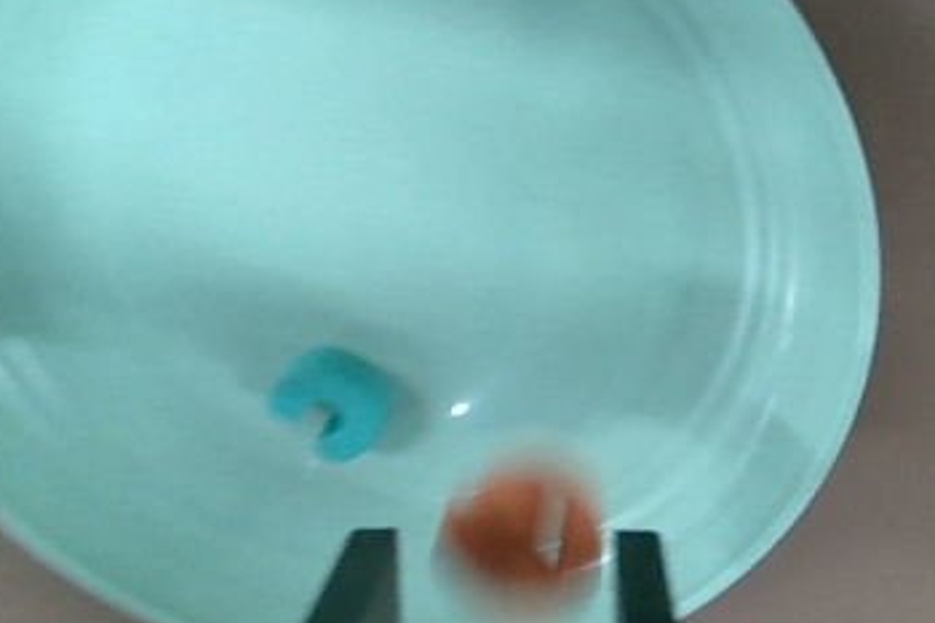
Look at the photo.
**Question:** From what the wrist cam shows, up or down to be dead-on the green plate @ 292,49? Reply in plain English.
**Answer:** Pointing the TCP at the green plate @ 292,49 means moving it in the image up.

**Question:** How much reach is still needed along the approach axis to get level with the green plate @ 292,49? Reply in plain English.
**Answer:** Measured along the approach axis, the fingertips are short of the green plate @ 292,49 by 1.5 inches.

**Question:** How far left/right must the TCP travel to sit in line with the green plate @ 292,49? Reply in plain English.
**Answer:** For the fingers to line up with the green plate @ 292,49, the hand should shift 1.6 inches left.

